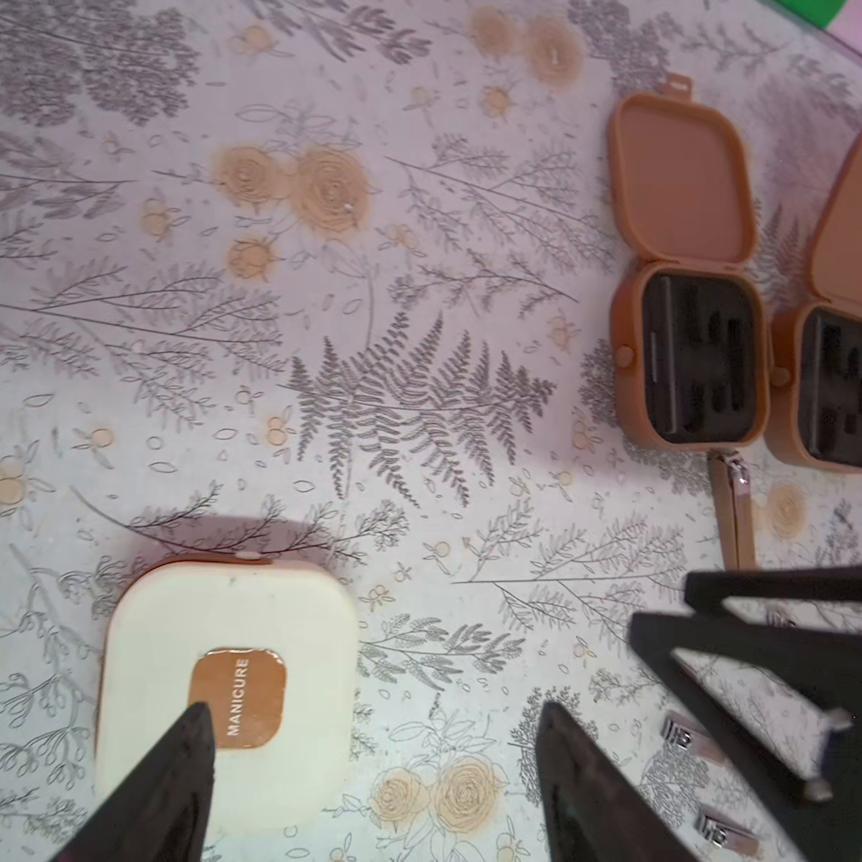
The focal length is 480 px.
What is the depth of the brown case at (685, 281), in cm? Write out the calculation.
True span ~ 23.0 cm
Edges: (670, 74), (698, 451)
Span in pixels = sqrt((698 - 670)**2 + (451 - 74)**2) = 378 px
Depth = focal length * true span / span in pixels = 480 * 23.0 / 378 = 29.2 cm
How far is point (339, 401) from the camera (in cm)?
24.6
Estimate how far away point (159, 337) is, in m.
0.224
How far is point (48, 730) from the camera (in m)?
0.207
